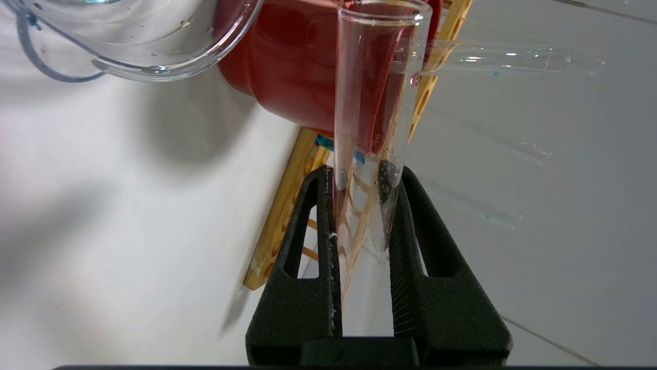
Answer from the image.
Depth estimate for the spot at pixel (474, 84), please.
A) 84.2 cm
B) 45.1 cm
B) 45.1 cm
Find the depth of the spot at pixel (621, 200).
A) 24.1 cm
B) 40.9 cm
B) 40.9 cm
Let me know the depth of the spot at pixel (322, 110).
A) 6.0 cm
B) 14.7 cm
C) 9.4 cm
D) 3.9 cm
B) 14.7 cm
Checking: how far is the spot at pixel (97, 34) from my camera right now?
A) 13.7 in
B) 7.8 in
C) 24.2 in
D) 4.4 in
D) 4.4 in
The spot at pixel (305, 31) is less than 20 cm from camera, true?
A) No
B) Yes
B) Yes
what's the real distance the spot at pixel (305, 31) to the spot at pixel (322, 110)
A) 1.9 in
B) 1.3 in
B) 1.3 in
